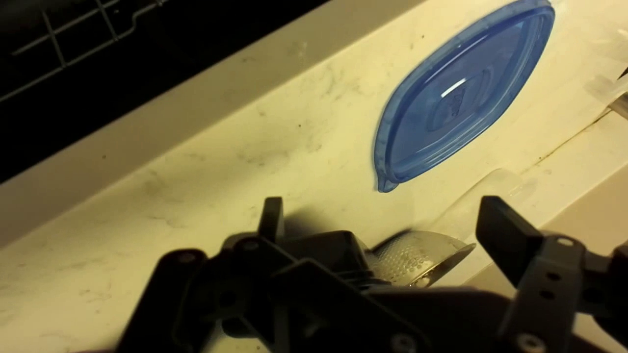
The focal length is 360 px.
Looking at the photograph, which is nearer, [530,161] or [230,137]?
[230,137]

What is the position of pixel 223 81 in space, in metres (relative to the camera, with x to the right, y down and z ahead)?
(-0.049, -0.050, 0.189)

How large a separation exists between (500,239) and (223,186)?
0.507 feet

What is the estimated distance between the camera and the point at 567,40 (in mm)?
365

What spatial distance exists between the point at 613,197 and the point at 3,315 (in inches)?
37.43

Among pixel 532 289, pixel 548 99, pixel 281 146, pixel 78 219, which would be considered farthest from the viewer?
pixel 548 99

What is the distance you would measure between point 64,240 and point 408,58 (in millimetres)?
223

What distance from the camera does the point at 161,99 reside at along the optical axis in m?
0.186

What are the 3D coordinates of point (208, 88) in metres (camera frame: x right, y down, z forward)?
(-0.056, -0.046, 0.188)

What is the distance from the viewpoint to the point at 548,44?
13.55 inches

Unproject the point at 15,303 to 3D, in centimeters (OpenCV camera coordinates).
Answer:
(-16.3, 6.9, 19.5)

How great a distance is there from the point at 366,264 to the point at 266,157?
0.373 feet

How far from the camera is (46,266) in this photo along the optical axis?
0.188 metres

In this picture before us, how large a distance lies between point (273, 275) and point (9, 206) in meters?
0.152

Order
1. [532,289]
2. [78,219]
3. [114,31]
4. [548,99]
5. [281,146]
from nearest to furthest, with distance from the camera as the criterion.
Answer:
1. [532,289]
2. [78,219]
3. [281,146]
4. [114,31]
5. [548,99]

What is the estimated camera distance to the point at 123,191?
0.595ft

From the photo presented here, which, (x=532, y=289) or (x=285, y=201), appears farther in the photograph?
(x=285, y=201)

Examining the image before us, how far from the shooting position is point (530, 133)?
0.563m

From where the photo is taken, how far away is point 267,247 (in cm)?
11.5

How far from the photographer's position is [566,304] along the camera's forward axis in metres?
0.082

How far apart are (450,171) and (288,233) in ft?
0.847

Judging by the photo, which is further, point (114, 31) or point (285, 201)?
point (114, 31)

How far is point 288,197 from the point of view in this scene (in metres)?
0.279
